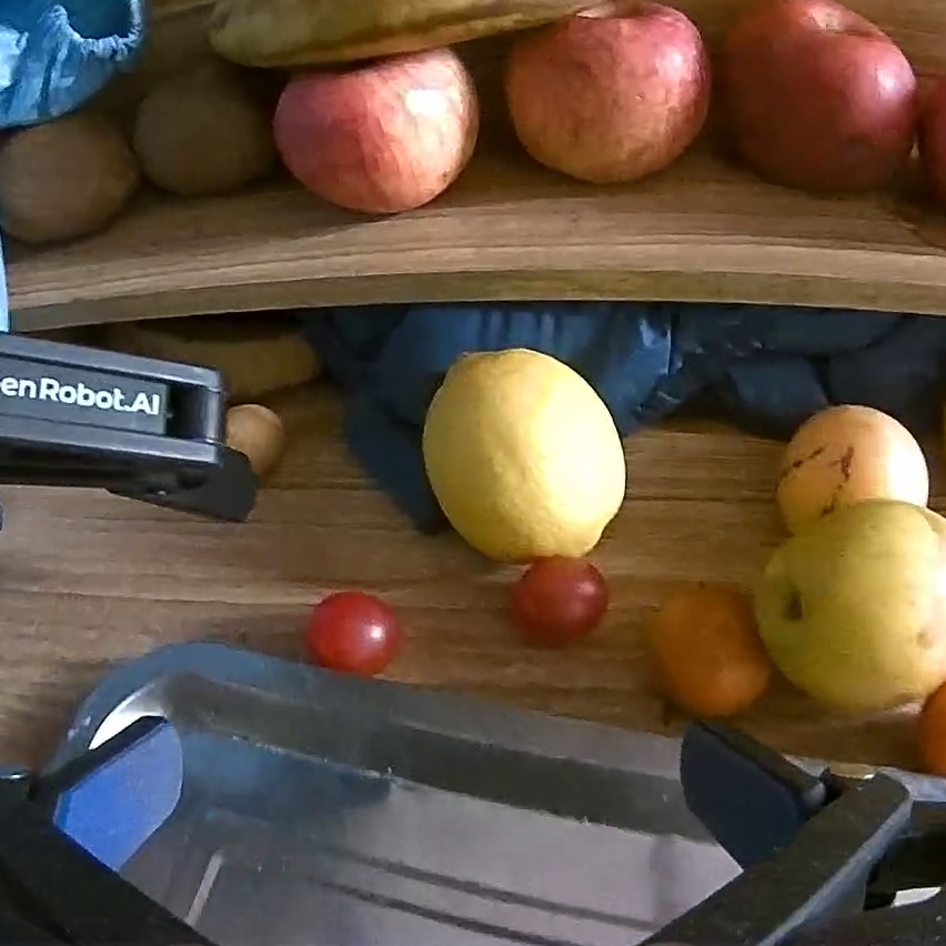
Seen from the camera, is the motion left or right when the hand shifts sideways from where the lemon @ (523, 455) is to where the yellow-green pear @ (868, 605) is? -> Right.
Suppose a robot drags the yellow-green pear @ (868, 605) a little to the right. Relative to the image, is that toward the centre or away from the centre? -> Away from the centre.
